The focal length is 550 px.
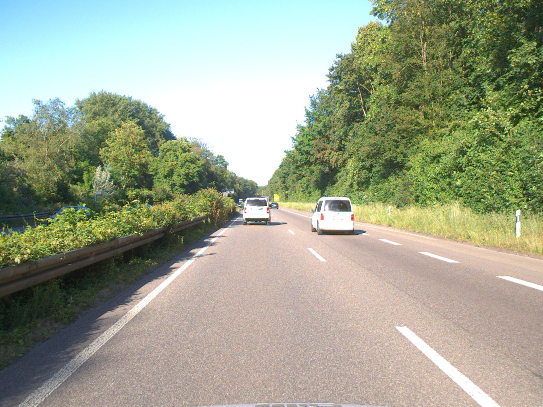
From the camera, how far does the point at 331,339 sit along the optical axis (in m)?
6.18

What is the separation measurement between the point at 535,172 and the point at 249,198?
17.5 meters

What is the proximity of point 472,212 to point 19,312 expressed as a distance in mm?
23912

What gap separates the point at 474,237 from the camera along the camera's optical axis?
2151 cm

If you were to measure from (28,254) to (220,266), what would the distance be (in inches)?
259

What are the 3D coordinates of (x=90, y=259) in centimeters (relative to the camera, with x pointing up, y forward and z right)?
(-88, 904, -298)

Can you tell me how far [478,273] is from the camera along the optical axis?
485 inches

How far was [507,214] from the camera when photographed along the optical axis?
24066mm

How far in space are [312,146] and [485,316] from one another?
2852 inches

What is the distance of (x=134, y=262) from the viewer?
12.7 meters

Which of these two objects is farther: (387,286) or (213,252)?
(213,252)

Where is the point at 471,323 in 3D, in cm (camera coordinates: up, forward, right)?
(-148, 714, 260)

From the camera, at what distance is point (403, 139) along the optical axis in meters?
44.0

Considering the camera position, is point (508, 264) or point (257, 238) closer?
point (508, 264)

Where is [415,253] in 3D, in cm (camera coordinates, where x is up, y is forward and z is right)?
(-148, 1701, 446)

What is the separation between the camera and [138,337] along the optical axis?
6.17m

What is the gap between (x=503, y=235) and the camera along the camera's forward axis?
1949 cm

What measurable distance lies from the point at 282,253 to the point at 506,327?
965cm

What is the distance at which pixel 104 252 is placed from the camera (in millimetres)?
9975

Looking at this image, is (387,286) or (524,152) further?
(524,152)

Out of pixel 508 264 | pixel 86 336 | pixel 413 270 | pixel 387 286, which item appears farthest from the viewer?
pixel 508 264

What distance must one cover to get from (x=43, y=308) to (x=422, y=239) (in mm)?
19104

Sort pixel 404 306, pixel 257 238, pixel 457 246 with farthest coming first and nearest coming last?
pixel 257 238
pixel 457 246
pixel 404 306
